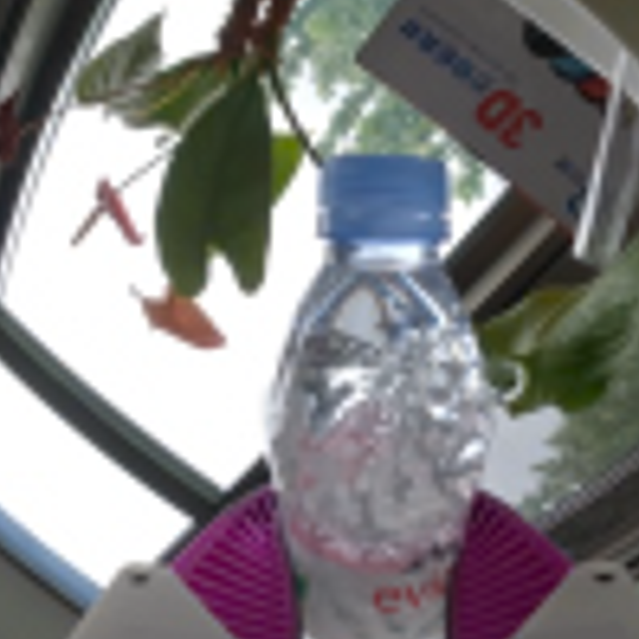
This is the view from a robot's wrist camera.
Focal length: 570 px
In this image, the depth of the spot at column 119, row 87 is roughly 40.4 cm.
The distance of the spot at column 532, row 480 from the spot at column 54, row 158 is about 97.4 cm.
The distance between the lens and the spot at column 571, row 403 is 34.3 cm.
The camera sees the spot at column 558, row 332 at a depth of 36.4 cm.
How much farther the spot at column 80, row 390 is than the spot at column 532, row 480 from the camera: 23.6 cm.
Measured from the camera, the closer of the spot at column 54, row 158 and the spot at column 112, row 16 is the spot at column 112, row 16.
